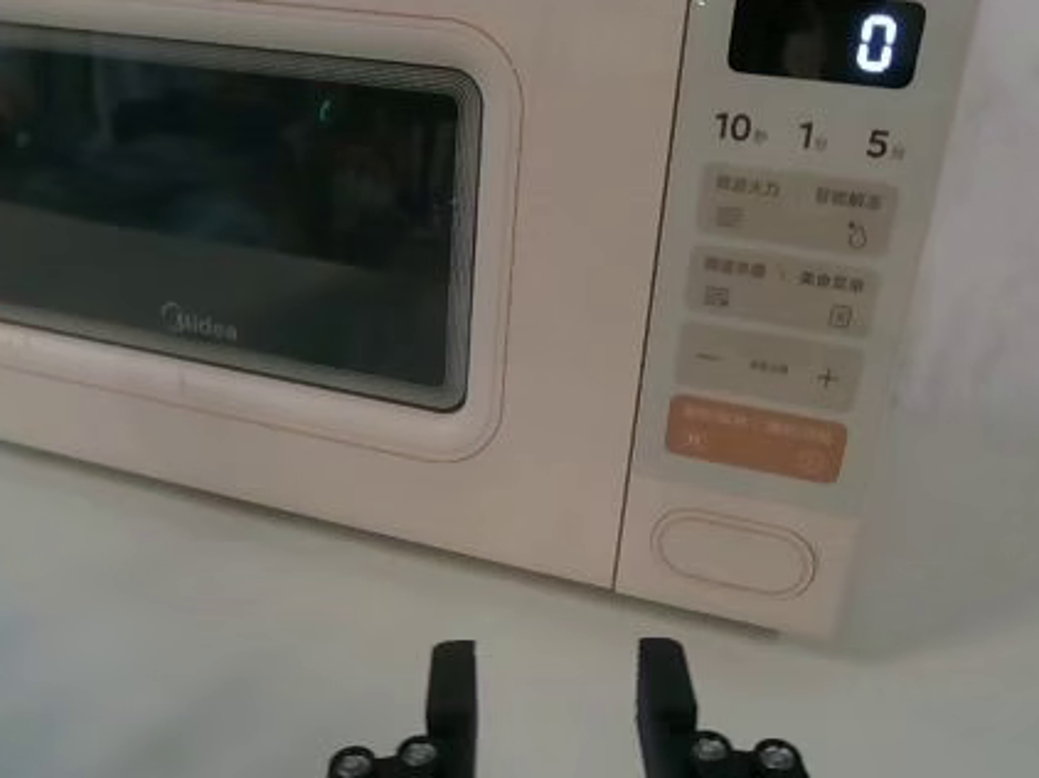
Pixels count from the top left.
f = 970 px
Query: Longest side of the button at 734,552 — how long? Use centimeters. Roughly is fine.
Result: about 6 cm
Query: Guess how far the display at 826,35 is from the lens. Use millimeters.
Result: about 275 mm
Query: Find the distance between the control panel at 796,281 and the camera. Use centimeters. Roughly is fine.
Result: about 30 cm
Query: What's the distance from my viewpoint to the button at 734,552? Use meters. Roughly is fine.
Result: about 0.34 m
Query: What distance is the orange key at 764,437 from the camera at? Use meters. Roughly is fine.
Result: about 0.32 m
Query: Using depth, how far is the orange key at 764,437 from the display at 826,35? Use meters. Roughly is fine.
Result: about 0.13 m
